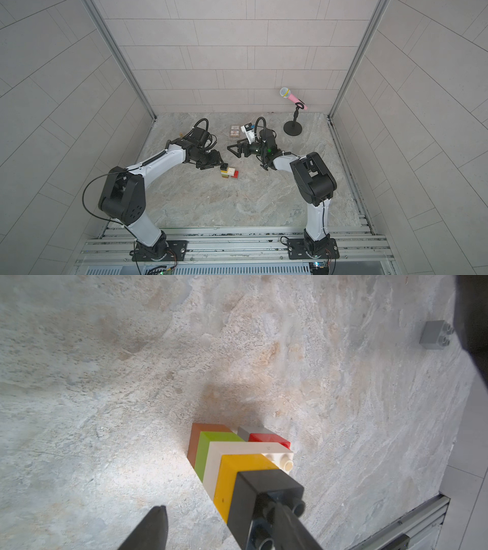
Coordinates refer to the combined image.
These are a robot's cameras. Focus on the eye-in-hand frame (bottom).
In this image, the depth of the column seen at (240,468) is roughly 11 cm.
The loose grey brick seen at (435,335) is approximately 4 cm in width.
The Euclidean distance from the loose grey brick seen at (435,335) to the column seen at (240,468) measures 35 cm.
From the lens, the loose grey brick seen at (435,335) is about 28 cm away.
